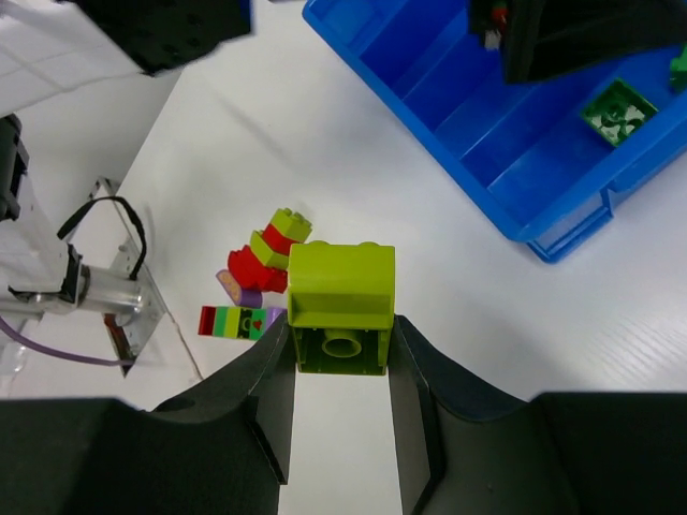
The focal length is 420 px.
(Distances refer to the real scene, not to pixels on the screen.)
point <361, 156>–point <316, 218> distance: 8.3 cm
depth at point <276, 229>: 45.5 cm
point <316, 218> or point <116, 251> in front: point <316, 218>
